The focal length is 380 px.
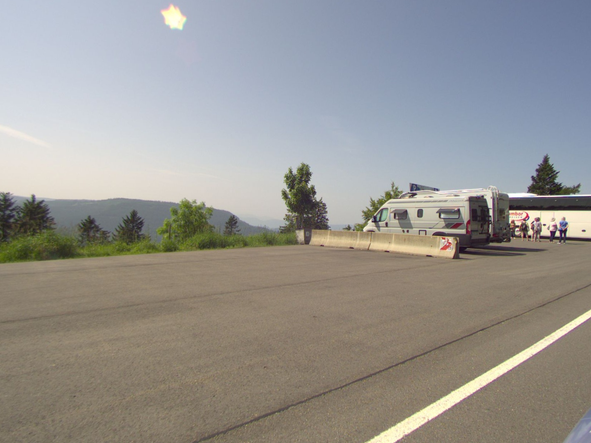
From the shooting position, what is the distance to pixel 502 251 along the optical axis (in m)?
17.8

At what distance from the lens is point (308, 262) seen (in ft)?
40.3

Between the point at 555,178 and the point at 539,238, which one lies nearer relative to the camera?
the point at 539,238

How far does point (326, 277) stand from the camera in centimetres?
936

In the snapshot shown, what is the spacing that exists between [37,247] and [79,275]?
6.11 m

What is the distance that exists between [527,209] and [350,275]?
2780 cm

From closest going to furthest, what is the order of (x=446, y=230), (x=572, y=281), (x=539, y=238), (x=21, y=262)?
(x=572, y=281), (x=21, y=262), (x=446, y=230), (x=539, y=238)

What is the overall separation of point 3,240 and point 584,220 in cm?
3508

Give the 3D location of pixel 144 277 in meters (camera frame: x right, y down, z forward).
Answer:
(-3.53, 1.26, 9.00)

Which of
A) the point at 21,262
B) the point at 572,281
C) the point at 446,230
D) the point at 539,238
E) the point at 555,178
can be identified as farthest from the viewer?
the point at 555,178

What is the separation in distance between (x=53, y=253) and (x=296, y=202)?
13001 mm

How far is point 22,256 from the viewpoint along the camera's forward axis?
13771 millimetres

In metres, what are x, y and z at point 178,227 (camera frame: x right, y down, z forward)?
(-7.43, 0.34, 24.27)

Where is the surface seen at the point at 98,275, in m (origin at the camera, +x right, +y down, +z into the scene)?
(-4.77, 1.24, 9.31)

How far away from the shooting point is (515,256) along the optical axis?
1514cm

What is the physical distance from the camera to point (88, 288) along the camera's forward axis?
7695 millimetres

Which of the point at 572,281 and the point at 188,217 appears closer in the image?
the point at 572,281

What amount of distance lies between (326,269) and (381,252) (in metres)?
6.30

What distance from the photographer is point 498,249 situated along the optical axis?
1856cm

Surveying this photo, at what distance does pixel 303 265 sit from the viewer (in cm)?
1161

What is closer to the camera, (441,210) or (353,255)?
(353,255)

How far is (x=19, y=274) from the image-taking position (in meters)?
9.24

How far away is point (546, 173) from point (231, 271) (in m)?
64.2
